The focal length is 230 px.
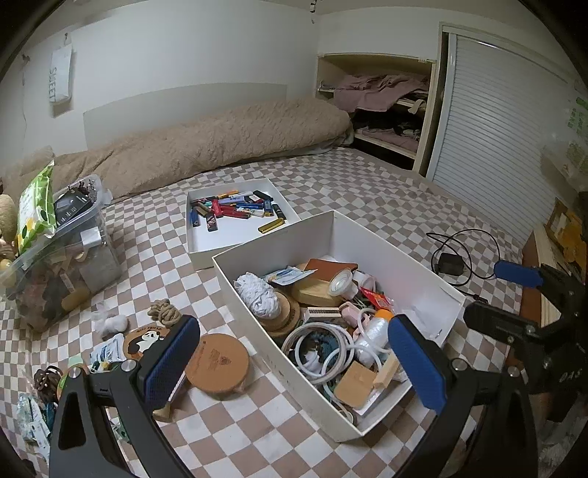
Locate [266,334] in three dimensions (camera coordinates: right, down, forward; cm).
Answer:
(-2.8, 8.7, 23.4)

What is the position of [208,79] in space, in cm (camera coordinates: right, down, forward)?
(-43.1, -89.6, 85.4)

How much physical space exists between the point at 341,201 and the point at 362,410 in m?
0.616

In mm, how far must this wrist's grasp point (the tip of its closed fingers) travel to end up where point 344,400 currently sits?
189

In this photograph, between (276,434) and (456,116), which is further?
(456,116)

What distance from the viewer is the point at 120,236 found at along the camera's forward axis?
52.4 cm

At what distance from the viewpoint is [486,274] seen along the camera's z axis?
17.78 inches

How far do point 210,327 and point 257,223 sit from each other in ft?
1.058

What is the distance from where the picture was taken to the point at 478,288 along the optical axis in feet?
1.384

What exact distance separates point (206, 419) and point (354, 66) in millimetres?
1841

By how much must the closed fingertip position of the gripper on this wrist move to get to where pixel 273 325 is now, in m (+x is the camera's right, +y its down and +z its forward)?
(-0.028, 0.073, 0.195)

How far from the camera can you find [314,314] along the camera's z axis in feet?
1.096

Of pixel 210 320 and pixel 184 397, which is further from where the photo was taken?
pixel 210 320

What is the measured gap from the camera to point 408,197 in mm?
773

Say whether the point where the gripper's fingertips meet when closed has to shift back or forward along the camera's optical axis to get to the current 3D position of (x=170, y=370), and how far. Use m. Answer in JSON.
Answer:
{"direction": "back", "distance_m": 0.056}

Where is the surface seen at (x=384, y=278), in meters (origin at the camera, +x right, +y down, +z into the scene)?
(0.176, 0.047, 0.406)

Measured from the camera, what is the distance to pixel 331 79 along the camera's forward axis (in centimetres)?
119.6

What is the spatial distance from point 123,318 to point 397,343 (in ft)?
1.420

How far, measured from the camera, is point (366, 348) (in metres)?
0.275

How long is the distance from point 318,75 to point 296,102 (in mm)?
320

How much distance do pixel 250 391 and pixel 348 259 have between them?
32.3 centimetres

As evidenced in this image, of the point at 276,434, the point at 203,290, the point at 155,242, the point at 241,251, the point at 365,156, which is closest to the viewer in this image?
the point at 276,434

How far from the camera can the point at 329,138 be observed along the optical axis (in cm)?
105.3

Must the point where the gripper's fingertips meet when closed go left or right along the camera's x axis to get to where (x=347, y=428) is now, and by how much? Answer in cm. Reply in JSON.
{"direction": "right", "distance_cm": 5.3}

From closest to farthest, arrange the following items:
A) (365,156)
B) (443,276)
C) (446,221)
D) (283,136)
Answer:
(443,276), (446,221), (283,136), (365,156)

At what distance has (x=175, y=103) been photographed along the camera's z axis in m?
0.832

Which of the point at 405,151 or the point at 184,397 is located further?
the point at 405,151
